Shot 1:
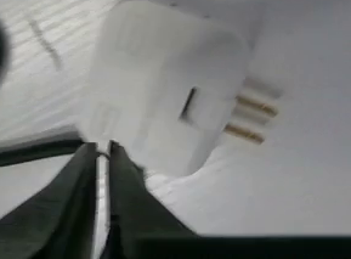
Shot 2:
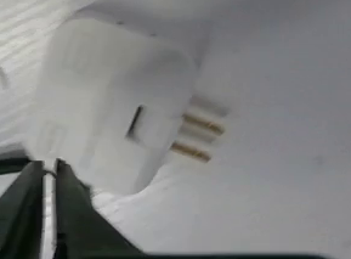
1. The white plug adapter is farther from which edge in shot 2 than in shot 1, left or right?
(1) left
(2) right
2
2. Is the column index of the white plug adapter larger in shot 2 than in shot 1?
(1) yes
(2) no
2
